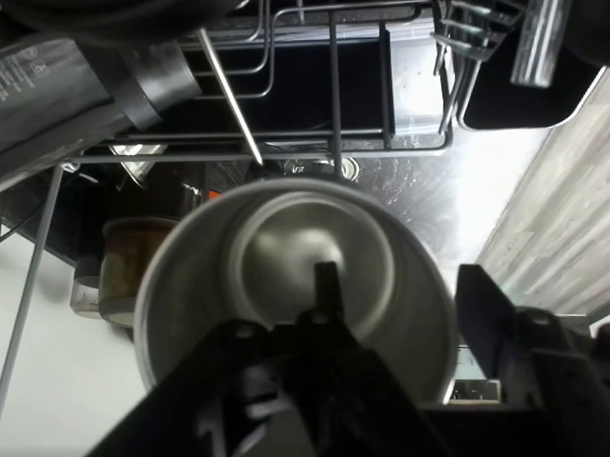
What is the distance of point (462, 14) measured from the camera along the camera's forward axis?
18.6 cm

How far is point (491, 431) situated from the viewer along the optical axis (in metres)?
0.088

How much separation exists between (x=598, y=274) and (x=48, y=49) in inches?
165.00

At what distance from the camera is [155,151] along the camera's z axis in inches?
13.71

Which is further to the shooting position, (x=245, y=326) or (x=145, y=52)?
(x=145, y=52)

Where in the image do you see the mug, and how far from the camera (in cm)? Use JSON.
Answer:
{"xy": [314, 246], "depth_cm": 20.4}

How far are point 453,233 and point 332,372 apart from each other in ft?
2.567

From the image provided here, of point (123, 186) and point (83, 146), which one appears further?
point (123, 186)

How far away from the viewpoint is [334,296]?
5.59 inches

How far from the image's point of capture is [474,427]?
9.0cm

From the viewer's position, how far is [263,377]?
114 millimetres

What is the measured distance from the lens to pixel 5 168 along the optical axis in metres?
0.249

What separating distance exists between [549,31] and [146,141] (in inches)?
9.54

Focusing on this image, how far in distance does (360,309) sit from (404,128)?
36.1 centimetres

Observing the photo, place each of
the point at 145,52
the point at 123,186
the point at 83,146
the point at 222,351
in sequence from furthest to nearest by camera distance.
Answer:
the point at 123,186 → the point at 83,146 → the point at 145,52 → the point at 222,351

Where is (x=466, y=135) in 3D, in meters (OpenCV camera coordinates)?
(0.184, -0.106, 0.564)

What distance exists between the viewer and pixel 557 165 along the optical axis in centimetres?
234.6

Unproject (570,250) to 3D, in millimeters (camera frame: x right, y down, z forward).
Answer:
(1788, 150, 3300)
